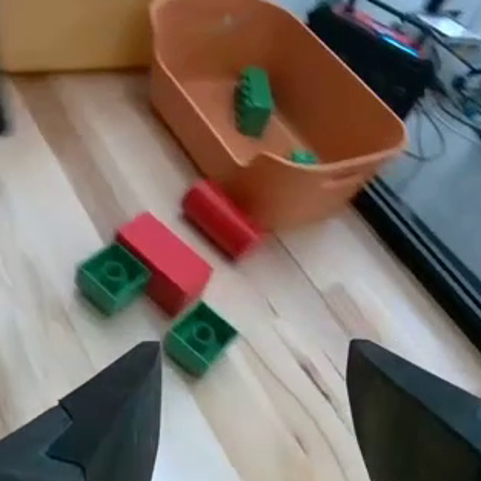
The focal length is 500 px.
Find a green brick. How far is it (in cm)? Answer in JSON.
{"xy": [252, 89], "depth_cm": 43.8}
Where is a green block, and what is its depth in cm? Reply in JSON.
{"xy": [112, 274], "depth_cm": 30.9}
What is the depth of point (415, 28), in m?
2.100
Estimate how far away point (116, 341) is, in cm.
29.8
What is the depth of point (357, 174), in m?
0.360
